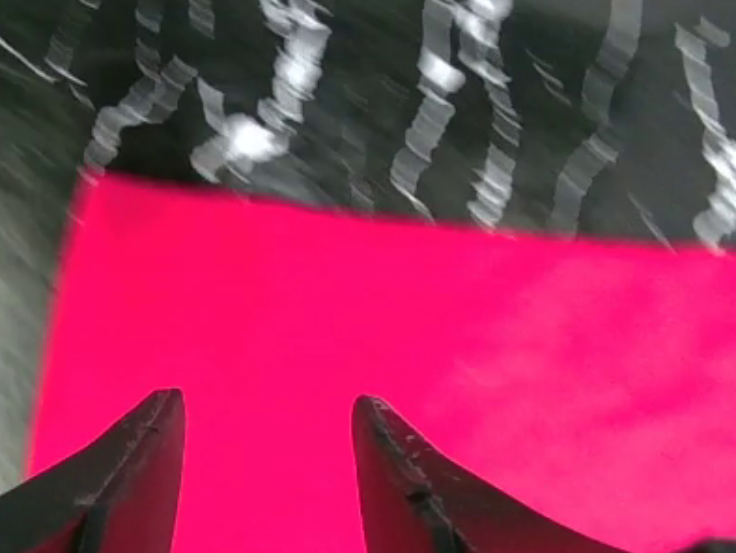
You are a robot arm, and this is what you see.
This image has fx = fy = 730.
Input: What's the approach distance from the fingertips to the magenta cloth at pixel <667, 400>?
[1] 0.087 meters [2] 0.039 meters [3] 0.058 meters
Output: [3] 0.058 meters
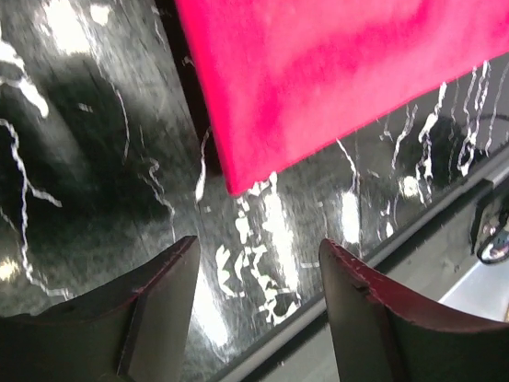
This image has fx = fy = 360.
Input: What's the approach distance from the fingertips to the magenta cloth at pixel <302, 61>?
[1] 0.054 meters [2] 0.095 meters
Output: [1] 0.054 meters
